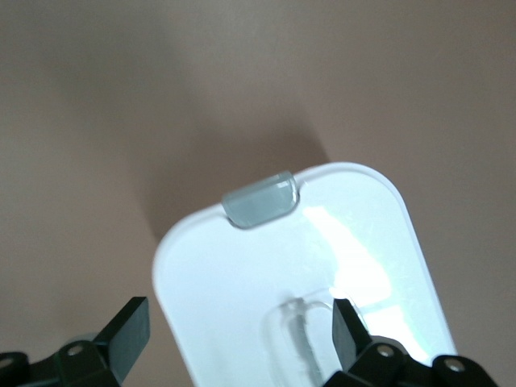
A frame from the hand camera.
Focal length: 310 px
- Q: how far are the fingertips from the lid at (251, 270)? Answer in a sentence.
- The gap is 117 millimeters.
